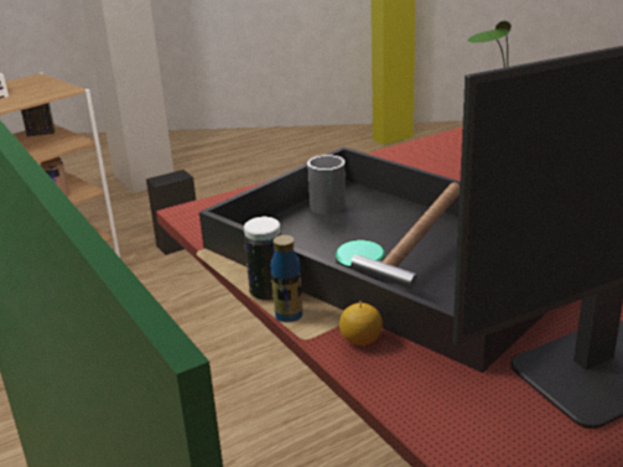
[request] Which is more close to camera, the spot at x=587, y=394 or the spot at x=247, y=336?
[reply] spot at x=587, y=394
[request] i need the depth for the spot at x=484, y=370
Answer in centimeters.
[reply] 109.6
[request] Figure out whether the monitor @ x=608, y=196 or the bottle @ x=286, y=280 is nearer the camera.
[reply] monitor
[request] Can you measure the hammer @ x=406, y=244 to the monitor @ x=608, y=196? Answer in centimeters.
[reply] 43.7
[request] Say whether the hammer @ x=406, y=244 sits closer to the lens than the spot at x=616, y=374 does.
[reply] no
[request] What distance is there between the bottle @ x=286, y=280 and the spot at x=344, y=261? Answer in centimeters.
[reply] 15.7
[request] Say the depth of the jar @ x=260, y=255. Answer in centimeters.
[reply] 124.5
